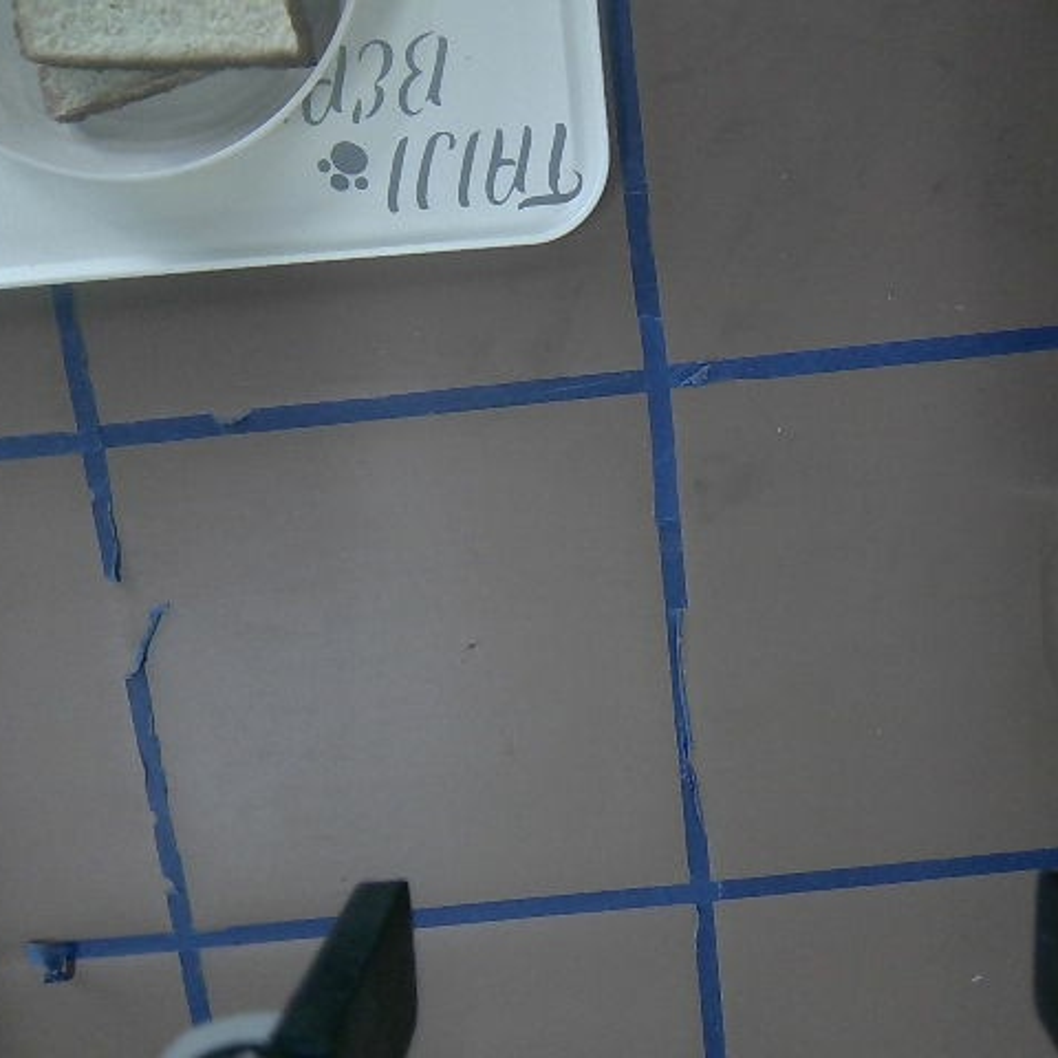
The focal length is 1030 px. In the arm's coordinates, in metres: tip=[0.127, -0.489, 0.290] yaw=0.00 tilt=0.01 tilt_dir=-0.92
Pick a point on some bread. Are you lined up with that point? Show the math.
Bread: at (148, 34)
Going straight down, the gripper lands at: (668, 584)
Error right in the image ≈ -0.189 m
Error up in the image ≈ 0.218 m
Image right, in the arm's axes = (cos(yaw), sin(yaw)) = (cos(0.00), sin(0.00)) = (1.000, 0.000)
Image up, in the arm's axes = (-sin(yaw), cos(yaw)) = (0.000, 1.000)
Move = error right × image right + error up × image up = -0.189 × (1.000, 0.000) + 0.218 × (0.000, 1.000) = (-0.189, 0.218) m
Goal = tip + move = (0.127, -0.489) + (-0.189, 0.218) = (-0.062, -0.271) m
Length of the move = √((-0.189)² + 0.218²) = 0.289 m
Lined up (within 0.02 m)? 0.289 ≥ 0.02, so no
